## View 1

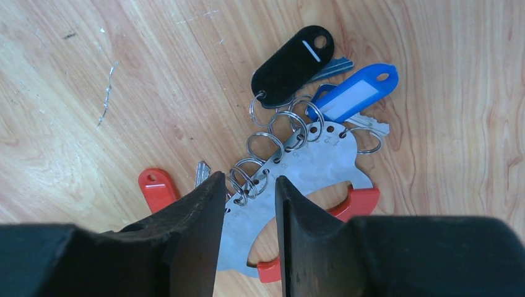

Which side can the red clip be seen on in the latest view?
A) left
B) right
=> B
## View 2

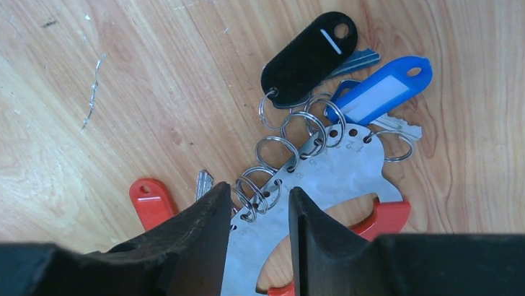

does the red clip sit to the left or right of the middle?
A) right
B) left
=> A
